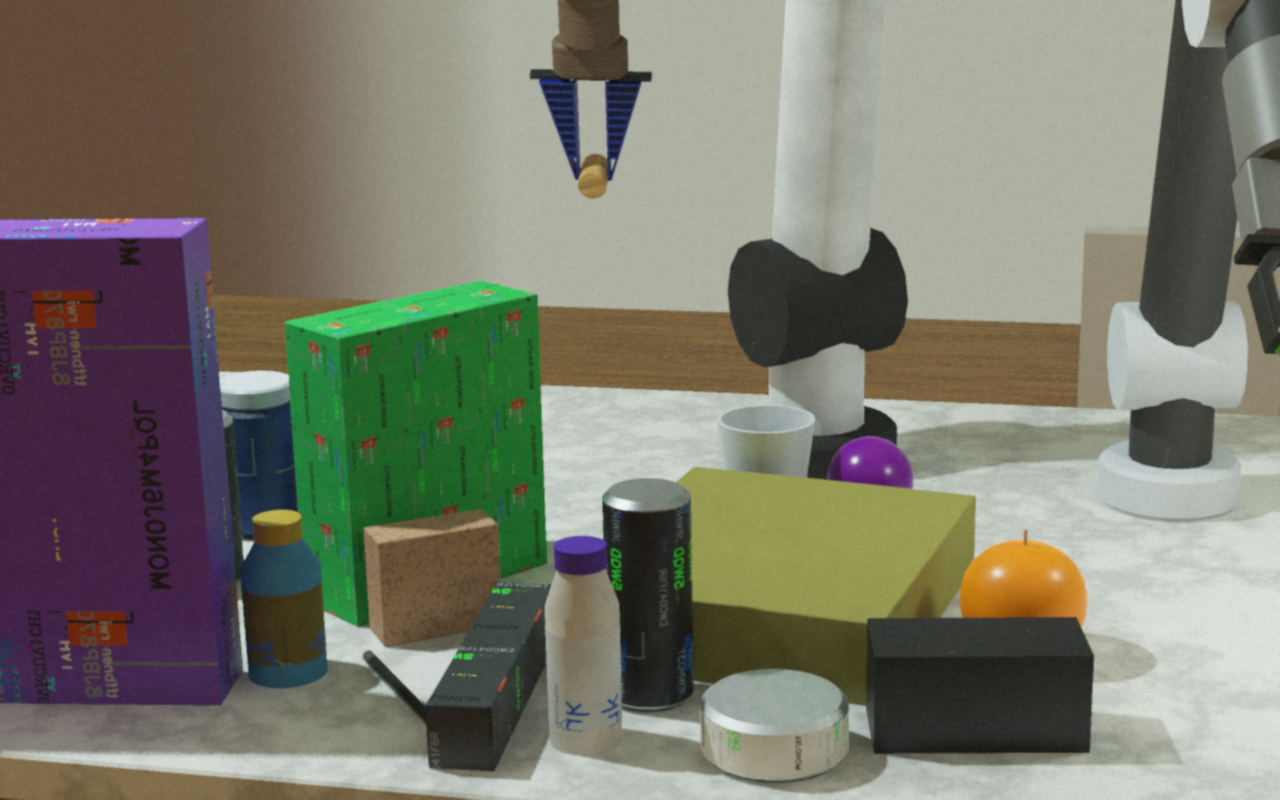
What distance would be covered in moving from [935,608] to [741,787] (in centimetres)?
26.3

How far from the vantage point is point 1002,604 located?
1256 millimetres

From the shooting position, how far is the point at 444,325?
136.5 centimetres

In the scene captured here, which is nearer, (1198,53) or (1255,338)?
(1198,53)

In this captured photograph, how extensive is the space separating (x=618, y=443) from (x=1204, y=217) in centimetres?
54.2

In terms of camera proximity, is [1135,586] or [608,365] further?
[608,365]

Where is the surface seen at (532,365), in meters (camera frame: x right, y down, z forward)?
(-0.075, -0.024, 1.425)

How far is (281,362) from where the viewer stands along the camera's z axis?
5.524 m

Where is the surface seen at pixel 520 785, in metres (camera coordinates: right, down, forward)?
(-0.067, 0.216, 1.139)

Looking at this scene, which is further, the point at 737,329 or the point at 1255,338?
the point at 1255,338

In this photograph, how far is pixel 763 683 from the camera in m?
1.180

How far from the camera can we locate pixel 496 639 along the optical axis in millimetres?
1237

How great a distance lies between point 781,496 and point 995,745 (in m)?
0.320

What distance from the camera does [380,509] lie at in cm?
135.8

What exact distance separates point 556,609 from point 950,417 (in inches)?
28.64

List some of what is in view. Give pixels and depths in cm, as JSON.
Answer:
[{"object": "box", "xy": [815, 569], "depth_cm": 130.0}]

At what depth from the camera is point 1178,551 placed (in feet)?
4.822

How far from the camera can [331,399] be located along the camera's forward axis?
1330 millimetres
